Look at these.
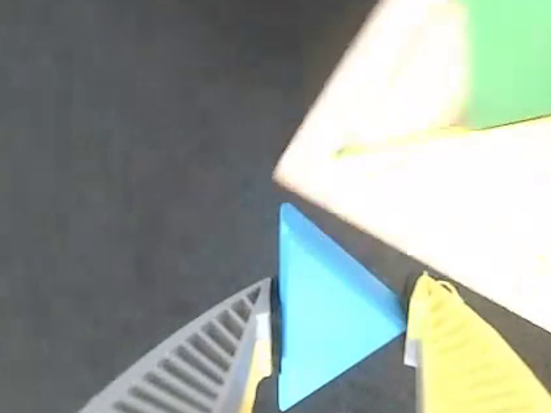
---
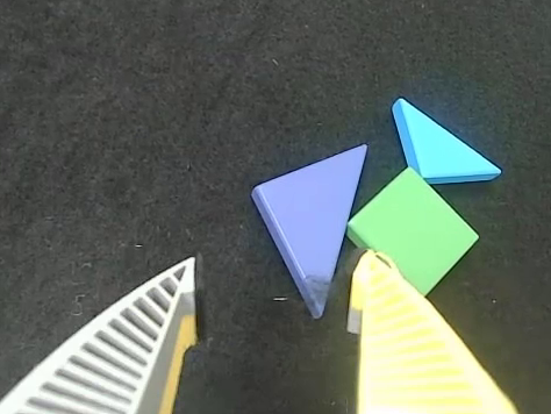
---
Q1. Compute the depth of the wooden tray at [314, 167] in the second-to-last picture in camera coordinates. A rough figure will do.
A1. The picture puts the wooden tray at [314, 167] in the second-to-last picture at a depth of 158 mm.

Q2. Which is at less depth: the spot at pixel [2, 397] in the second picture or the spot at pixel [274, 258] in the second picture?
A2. Of the two, the spot at pixel [2, 397] in the second picture and the spot at pixel [274, 258] in the second picture, the one nearest the camera is the spot at pixel [2, 397] in the second picture.

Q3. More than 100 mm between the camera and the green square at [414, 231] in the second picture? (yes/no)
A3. Yes.

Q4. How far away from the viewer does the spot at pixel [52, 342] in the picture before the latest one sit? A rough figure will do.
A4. The estimated depth of the spot at pixel [52, 342] in the picture before the latest one from the camera is 194 mm.

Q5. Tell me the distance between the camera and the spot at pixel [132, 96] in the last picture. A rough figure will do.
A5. The spot at pixel [132, 96] in the last picture is at a depth of 190 mm.

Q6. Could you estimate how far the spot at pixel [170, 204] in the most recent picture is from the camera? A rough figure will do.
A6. In camera coordinates, the spot at pixel [170, 204] in the most recent picture has a depth of 180 mm.

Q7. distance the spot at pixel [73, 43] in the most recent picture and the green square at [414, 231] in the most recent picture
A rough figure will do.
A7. As the crow flies, the spot at pixel [73, 43] in the most recent picture to the green square at [414, 231] in the most recent picture is 141 mm.

